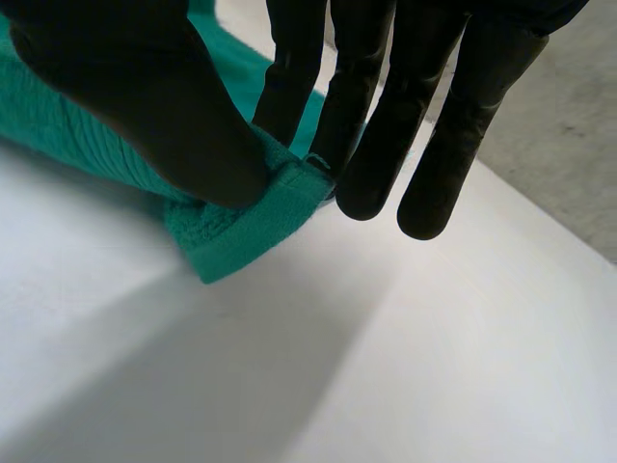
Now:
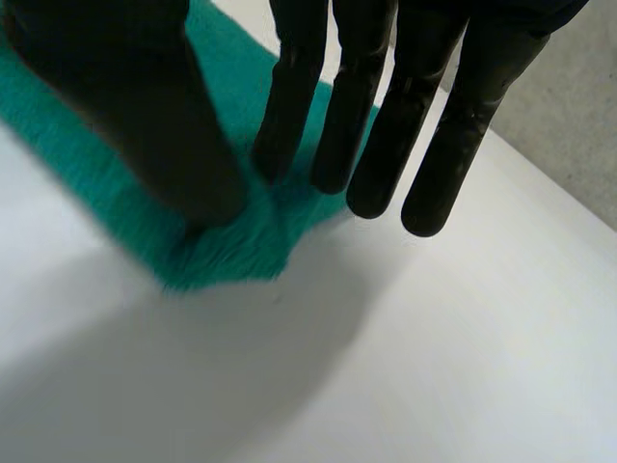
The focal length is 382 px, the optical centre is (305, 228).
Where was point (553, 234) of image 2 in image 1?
[492, 229]
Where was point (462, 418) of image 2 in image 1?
[388, 406]
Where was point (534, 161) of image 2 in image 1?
[480, 158]
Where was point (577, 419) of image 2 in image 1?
[497, 397]
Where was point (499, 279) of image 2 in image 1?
[433, 276]
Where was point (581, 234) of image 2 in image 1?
[521, 226]
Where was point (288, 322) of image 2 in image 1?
[224, 334]
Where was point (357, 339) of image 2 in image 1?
[290, 344]
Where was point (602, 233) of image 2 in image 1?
[541, 223]
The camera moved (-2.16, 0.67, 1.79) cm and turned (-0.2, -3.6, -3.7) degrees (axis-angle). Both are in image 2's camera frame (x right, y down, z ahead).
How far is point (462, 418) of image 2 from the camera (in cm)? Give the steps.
Match in image 1: (388, 406)
Lens distortion: small
Corrected for the turn = (388, 406) rotated by (0.2, 3.6, 3.7) degrees = (401, 413)
Disparity in x = 401 - 462 = -61 px
Pixels from centre = 401 - 305 = 96 px
Depth = (focal length × move right - pixels from centre × move ahead) / disparity = (382 × (-2.16) - 96 × 1.79) / (-61) = (-825.12 - 171.84) / (-61) = -996.96 / (-61) = 16.3 cm
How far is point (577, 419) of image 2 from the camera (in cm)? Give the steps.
Match in image 1: (497, 397)
Lens distortion: small
Corrected for the turn = (497, 397) rotated by (0.2, 3.6, 3.7) degrees = (516, 414)
Disparity in x = 516 - 577 = -61 px
Pixels from centre = 516 - 305 = 211 px
Depth = (focal length × move right - pixels from centre × move ahead) / disparity = (382 × (-2.16) - 211 × 1.79) / (-61) = (-825.12 - 377.69) / (-61) = -1202.81 / (-61) = 19.7 cm
